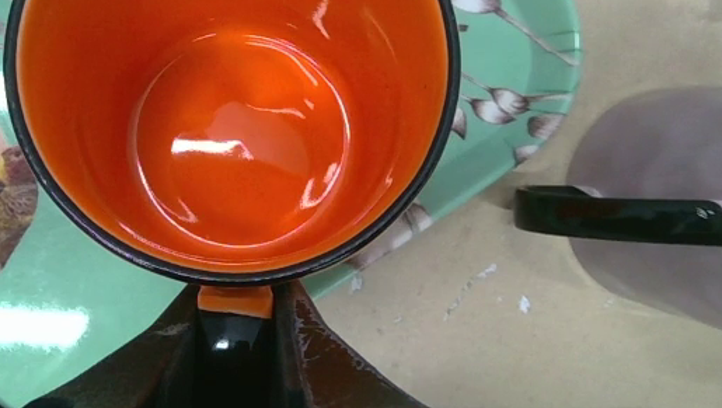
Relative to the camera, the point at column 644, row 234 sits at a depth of 18.9 cm.
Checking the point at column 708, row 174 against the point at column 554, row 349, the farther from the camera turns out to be the point at column 554, row 349.
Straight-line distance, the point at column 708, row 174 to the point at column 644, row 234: 2.6 cm.
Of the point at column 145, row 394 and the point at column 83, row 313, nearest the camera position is the point at column 145, row 394.
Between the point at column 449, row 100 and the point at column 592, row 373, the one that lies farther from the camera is the point at column 592, row 373.
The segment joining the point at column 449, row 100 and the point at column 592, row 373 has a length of 19.0 cm.
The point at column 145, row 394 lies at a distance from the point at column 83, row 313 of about 14.7 cm.
